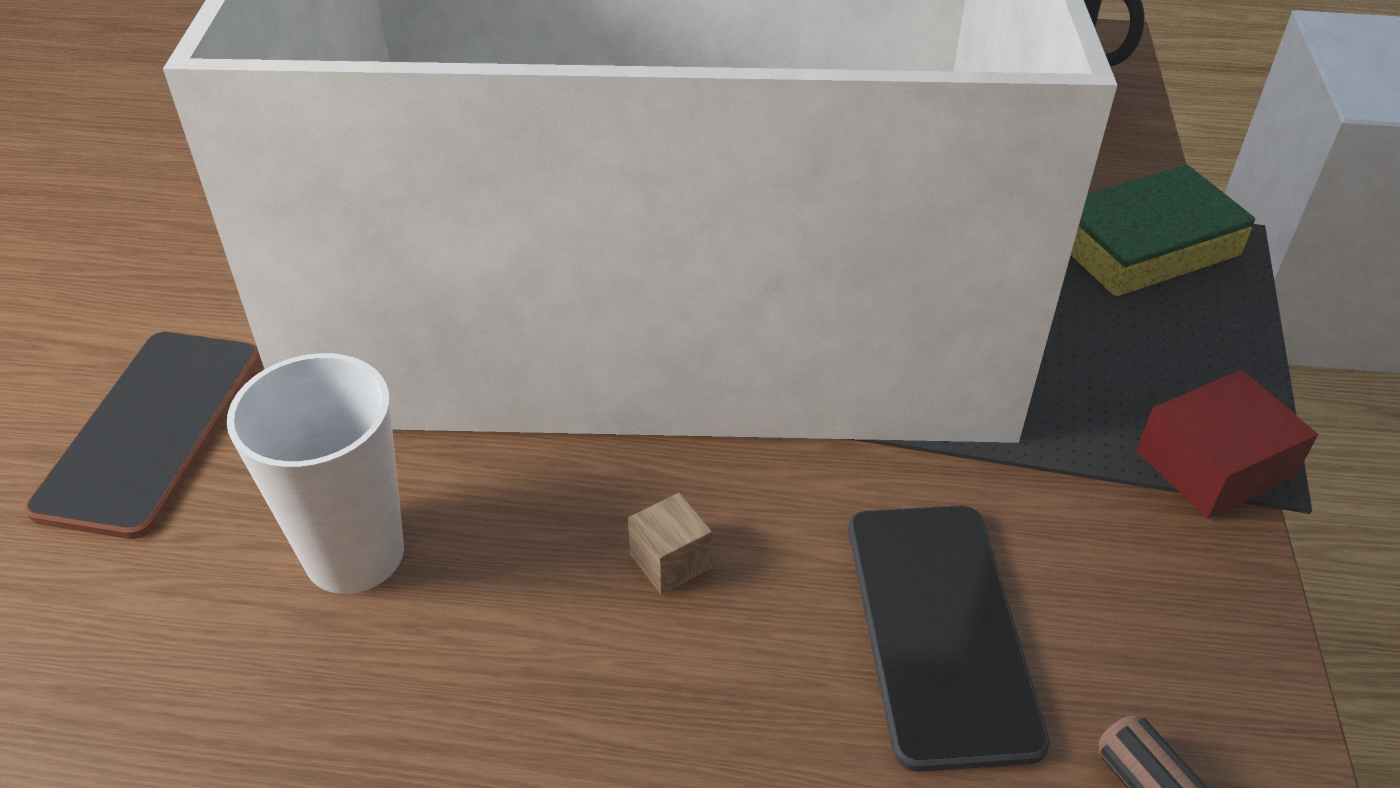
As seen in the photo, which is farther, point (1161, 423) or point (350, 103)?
point (1161, 423)

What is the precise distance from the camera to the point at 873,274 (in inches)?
23.36

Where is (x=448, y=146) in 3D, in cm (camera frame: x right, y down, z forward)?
(-11.1, -10.9, 54.8)

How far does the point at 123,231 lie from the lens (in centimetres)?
80.5

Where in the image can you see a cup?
(334, 490)

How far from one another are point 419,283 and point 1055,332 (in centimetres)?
37.2

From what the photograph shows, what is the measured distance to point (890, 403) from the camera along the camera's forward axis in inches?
25.80

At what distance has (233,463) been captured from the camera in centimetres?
66.5

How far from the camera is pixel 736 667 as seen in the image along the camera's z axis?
0.58 metres

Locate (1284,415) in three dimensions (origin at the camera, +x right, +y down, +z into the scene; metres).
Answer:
(0.302, 0.011, 0.643)

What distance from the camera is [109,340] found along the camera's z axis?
2.402ft

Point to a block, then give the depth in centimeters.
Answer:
(1225,443), 62.9 centimeters

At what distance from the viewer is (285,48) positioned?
645 mm

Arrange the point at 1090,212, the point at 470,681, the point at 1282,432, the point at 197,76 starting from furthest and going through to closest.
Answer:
1. the point at 1090,212
2. the point at 1282,432
3. the point at 470,681
4. the point at 197,76

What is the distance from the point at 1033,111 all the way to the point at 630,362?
23.3 cm

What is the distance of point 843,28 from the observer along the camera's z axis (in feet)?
2.69

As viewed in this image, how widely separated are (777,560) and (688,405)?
0.10 metres

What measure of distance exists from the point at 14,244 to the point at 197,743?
16.23 inches

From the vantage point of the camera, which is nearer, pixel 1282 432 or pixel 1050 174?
pixel 1050 174
